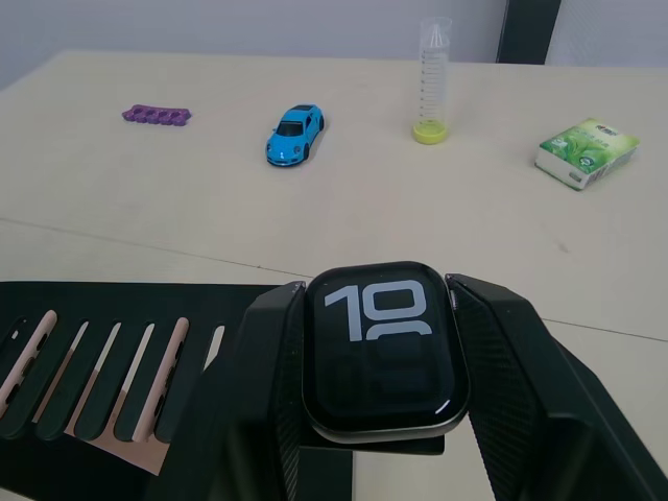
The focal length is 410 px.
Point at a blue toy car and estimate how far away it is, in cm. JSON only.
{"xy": [293, 133], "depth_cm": 44.1}
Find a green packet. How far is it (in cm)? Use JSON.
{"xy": [586, 152], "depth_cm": 36.9}
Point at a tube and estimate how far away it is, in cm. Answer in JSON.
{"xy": [434, 77], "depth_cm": 39.9}
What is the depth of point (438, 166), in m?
0.415
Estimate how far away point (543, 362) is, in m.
0.062
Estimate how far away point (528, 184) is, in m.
0.385
